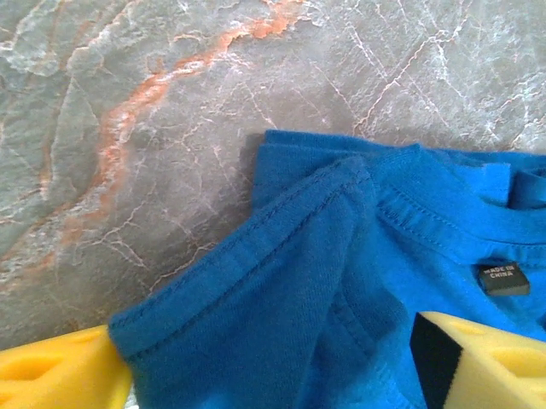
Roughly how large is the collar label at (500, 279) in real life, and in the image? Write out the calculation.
Physical span ≈ 1.8 cm
Edges: (479, 280), (527, 278)
Span in the image = sqrt((527 - 479)^2 + (280 - 278)^2) = 48 px
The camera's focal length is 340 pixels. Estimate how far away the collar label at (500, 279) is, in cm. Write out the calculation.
Distance from the camera = focal length * physical span / span in the image = 340 * 1.8 / 48 = 12.8 cm
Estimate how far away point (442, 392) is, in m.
0.08
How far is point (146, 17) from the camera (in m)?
0.09
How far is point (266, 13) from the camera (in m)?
0.10
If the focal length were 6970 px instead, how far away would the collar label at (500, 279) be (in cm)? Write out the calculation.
Distance from the camera = focal length * physical span / span in the image = 6970 * 1.8 / 48 = 261.4 cm
